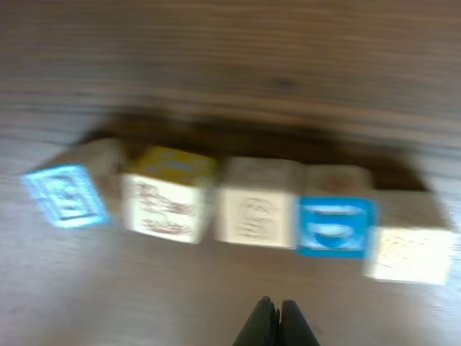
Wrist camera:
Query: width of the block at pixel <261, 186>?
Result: 31 mm
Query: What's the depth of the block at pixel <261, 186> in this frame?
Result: 143 mm
